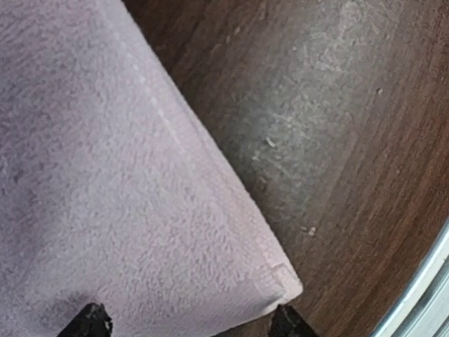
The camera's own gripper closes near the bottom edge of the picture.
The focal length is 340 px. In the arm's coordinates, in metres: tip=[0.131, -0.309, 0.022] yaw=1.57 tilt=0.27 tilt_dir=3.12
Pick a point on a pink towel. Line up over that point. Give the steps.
Pink towel: at (39, 176)
Going straight down, the gripper lands at: (187, 308)
Offset right in the picture ~ -0.042 m
Offset up in the picture ~ 0.044 m
Picture right, in the arm's axes = (cos(yaw), sin(yaw)) = (cos(1.57), sin(1.57)) = (0.001, 1.000)
Picture up, in the arm's axes = (-sin(yaw), cos(yaw)) = (-1.000, 0.001)
Move = offset right * picture right + offset up * picture up = -0.042 * (0.001, 1.000) + 0.044 * (-1.000, 0.001) = (-0.044, -0.042) m
Goal = tip + move = (0.131, -0.309) + (-0.044, -0.042) = (0.087, -0.351) m
Length of the move = sqrt((-0.044)**2 + (-0.042)**2) = 0.061 m
Lined up before the move (within 0.02 m)? 0.061 >= 0.02, so no
